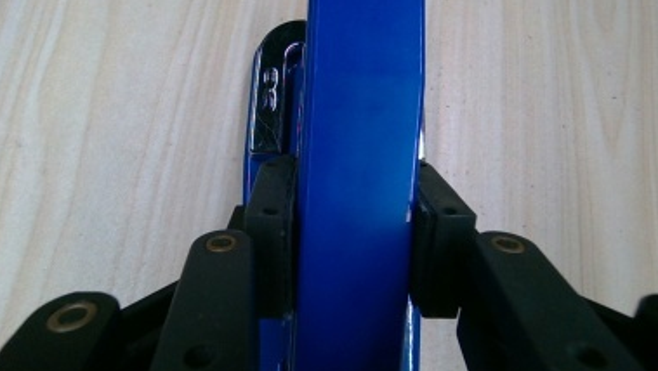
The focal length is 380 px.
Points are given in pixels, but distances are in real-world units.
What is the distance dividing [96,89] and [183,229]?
58mm

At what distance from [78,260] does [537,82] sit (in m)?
0.171

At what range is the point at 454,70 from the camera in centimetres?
14.3

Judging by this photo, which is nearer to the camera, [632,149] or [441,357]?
[441,357]

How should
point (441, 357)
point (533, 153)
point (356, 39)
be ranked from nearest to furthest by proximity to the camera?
point (356, 39) → point (441, 357) → point (533, 153)

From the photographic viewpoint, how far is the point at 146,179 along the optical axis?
12.0 centimetres

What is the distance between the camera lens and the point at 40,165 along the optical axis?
0.118 m

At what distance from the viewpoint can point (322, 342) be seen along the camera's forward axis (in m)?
0.072

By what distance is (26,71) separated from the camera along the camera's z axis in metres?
0.125

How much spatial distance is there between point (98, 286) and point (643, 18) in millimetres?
229

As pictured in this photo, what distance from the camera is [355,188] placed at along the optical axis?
0.072m

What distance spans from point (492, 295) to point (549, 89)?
115 mm

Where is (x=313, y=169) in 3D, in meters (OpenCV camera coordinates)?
(-0.003, -0.003, 0.072)

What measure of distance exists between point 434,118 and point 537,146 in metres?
0.039

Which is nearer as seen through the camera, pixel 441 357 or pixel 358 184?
pixel 358 184

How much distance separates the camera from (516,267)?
65 mm

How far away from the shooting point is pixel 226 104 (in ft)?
0.424

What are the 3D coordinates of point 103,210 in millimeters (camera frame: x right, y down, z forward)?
(-71, 8, 116)

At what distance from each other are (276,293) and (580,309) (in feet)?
0.162

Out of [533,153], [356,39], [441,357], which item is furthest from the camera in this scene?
[533,153]

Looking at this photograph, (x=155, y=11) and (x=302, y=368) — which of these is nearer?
(x=302, y=368)

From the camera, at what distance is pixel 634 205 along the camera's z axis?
0.450 ft

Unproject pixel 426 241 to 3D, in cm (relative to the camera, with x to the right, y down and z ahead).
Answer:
(1.9, 1.1, 7.4)
